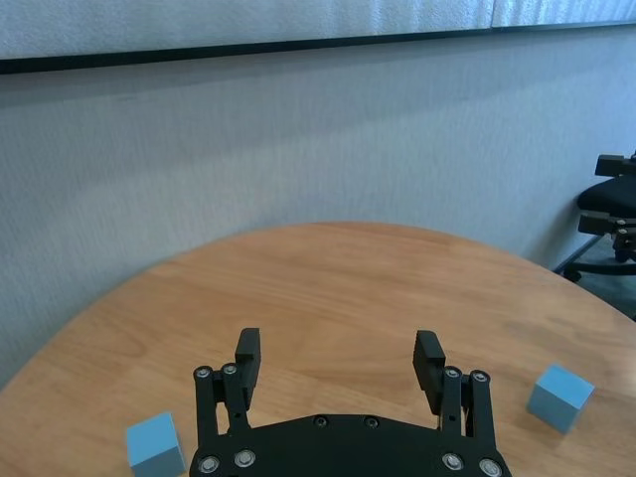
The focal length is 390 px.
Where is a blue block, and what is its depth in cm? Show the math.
Position in the image: (155, 443)
Edges: (127, 454), (180, 442)
Size in the image = √((180 - 127)² + (454 - 442)²) = 54 px
Physical size ≈ 3.4 cm
Distance = focal length · physical size / size in the image = 390 · 3.4 / 54 = 24.6 cm
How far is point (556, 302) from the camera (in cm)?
41.3
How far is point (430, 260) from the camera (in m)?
0.493
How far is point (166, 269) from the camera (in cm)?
49.5
